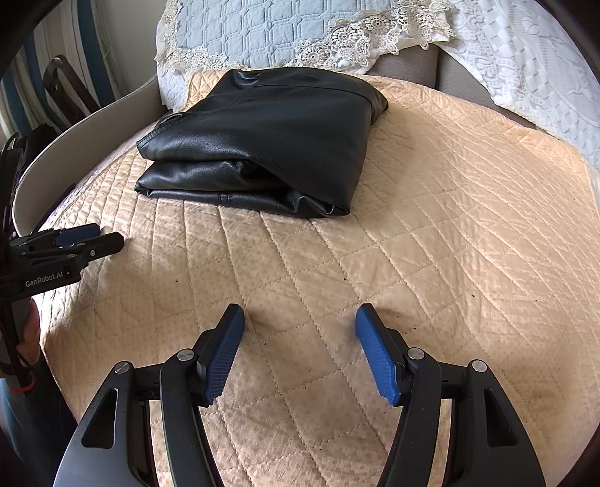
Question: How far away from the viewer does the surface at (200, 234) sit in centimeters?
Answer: 15.7

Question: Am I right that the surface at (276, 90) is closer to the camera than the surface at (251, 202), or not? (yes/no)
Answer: no

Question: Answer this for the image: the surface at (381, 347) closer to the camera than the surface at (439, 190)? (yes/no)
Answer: yes

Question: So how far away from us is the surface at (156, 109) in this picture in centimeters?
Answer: 46.5

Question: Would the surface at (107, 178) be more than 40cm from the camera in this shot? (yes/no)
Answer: no

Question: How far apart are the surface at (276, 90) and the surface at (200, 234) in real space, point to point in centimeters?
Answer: 16.2

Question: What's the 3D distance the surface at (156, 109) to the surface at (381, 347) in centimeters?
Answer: 72.2

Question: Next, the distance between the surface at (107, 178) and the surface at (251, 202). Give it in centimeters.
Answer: 28.0

